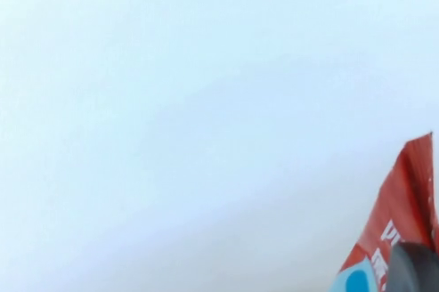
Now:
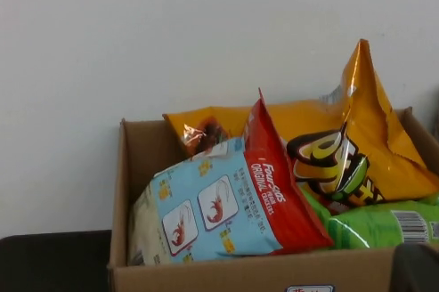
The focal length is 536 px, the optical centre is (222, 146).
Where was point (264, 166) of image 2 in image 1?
out of view
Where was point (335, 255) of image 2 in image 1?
out of view
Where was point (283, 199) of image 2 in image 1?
out of view
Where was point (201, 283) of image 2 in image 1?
out of view
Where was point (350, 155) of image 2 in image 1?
out of view
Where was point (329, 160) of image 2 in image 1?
out of view
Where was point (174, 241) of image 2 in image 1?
out of view
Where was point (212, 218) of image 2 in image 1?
out of view
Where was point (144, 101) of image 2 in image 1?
out of view
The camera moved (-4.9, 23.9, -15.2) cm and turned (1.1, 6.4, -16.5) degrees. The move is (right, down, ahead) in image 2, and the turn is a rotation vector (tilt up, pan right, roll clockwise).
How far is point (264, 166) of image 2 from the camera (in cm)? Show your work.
Same point in image 1: out of view, so can't triangulate
Depth ≈ 39.6 cm
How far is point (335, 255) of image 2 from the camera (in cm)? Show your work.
Same point in image 1: out of view, so can't triangulate
Depth ≈ 38.9 cm
